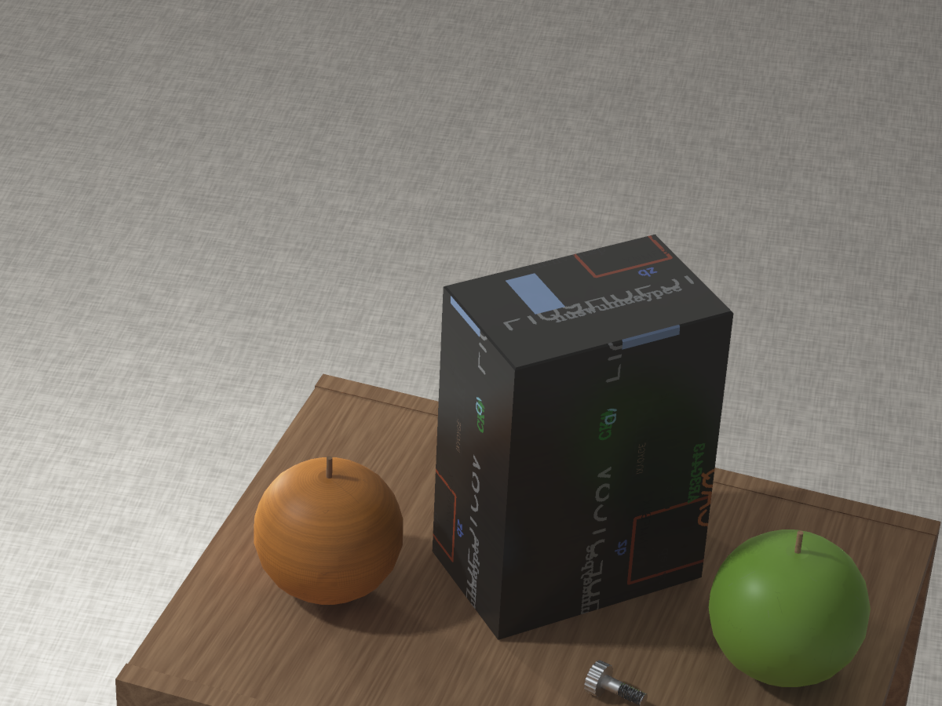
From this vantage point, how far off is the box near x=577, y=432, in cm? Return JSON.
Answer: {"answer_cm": 105.2}
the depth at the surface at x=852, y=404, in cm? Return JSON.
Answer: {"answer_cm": 211.0}
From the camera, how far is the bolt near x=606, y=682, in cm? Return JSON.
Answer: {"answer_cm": 106.8}
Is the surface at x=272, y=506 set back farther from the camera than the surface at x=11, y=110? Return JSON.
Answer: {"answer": false}
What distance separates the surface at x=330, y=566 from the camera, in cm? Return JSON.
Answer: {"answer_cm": 108.0}
